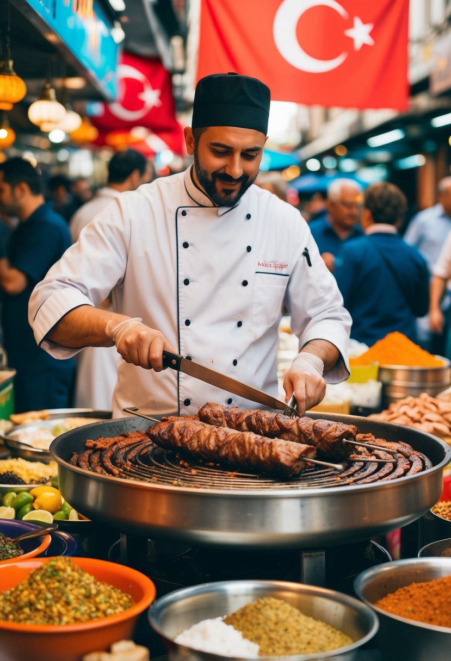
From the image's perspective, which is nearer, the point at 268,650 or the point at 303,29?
the point at 268,650

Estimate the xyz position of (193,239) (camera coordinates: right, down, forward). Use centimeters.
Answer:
(-13, -38, 309)

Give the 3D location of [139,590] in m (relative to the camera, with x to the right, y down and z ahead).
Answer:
(-0.21, 0.64, 1.82)

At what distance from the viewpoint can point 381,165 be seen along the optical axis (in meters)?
23.5

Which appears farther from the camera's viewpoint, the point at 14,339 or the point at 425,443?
the point at 14,339

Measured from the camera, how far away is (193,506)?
71.7 inches

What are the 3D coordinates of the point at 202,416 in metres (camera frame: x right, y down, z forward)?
(-0.08, 0.30, 2.59)

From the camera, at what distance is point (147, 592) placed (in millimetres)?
1789

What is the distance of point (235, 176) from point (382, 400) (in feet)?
8.95

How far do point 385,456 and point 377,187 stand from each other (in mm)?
4606

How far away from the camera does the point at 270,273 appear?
3.20 meters

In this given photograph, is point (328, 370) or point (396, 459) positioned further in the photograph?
point (328, 370)

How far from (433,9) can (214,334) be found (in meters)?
14.5

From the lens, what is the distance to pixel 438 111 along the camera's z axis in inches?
495

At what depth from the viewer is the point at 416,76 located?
1316 cm

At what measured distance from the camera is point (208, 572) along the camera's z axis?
7.07ft

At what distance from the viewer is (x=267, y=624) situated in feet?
5.47

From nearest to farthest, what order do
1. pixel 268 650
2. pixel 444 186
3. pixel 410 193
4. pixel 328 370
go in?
pixel 268 650 < pixel 328 370 < pixel 444 186 < pixel 410 193

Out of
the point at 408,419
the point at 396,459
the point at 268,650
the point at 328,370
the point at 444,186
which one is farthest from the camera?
the point at 444,186

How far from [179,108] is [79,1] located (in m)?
12.3

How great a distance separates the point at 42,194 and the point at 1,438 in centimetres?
293

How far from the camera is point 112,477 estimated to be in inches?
75.8

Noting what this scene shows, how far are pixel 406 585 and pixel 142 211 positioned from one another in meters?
1.85
